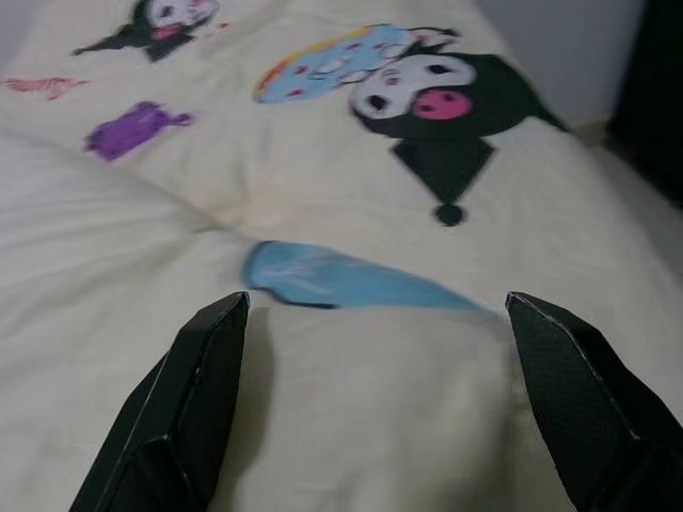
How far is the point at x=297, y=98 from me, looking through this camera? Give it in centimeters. Somewhere near 37.3 cm.
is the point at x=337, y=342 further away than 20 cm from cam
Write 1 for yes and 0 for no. 0
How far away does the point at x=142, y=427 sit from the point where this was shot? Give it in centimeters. Somewhere near 6.7 cm.
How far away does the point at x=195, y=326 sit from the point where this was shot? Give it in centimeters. The point at x=195, y=326 sits about 8.7 cm away.
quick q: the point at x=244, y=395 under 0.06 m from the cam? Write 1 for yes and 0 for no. 0
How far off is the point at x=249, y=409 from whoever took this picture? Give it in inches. 3.8 in from the camera.
